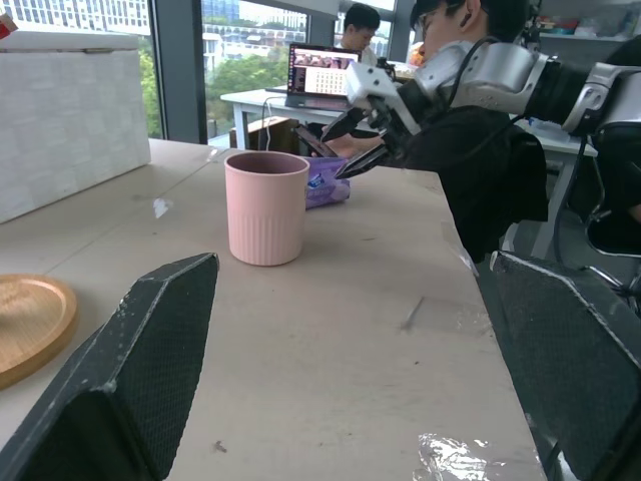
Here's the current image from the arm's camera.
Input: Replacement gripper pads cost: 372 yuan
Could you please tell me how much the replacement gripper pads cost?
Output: 372 yuan
Input: Range to the point at (284, 168) (inches)? Round it.
Output: 16
Input: i need the depth for the mug near (265, 206)
Measure in inches. Round it.
Output: 14
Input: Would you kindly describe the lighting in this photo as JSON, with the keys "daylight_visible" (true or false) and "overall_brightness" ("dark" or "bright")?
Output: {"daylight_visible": true, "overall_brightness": "bright"}
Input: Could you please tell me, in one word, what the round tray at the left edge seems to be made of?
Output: Wood
Input: In this image, is the point at (74, 190) over 50 inches away from the camera? Return a boolean.
Output: false
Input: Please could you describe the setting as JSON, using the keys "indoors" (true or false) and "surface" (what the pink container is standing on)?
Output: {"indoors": true, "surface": "table"}
